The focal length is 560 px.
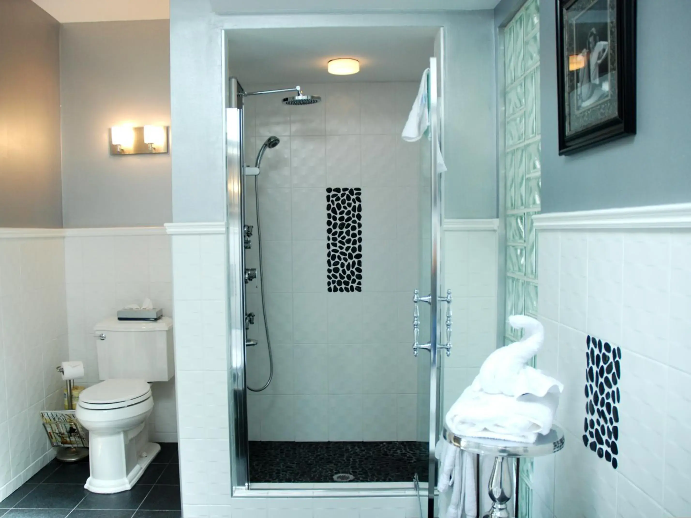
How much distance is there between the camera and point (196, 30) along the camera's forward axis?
2456mm

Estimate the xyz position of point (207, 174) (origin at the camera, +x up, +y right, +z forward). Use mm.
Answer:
(374, -612, 2493)

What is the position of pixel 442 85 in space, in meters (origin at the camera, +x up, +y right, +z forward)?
(0.75, 0.42, 2.42)

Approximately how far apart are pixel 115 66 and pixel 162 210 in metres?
0.93

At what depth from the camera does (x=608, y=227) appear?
146 cm

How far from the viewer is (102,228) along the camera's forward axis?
349 cm

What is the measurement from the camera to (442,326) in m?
2.42

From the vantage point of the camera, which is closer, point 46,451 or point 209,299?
point 209,299

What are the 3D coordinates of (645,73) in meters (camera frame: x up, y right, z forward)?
(0.42, 0.68, 1.27)

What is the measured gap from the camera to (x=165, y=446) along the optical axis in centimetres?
353

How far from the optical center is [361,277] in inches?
136

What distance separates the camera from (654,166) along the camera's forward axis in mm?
1253

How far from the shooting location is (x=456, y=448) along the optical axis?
1748 mm

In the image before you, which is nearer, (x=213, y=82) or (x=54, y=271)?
(x=213, y=82)

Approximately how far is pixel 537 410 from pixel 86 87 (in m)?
3.27

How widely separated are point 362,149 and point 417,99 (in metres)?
1.17

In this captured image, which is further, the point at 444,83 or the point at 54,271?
the point at 54,271

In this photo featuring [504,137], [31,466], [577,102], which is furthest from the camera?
[31,466]

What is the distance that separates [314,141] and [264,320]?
114 cm

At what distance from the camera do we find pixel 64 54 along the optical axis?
3471 mm

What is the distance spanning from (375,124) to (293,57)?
0.74m

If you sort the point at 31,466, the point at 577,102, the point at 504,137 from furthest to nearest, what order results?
the point at 31,466, the point at 504,137, the point at 577,102

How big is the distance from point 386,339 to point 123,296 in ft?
5.48
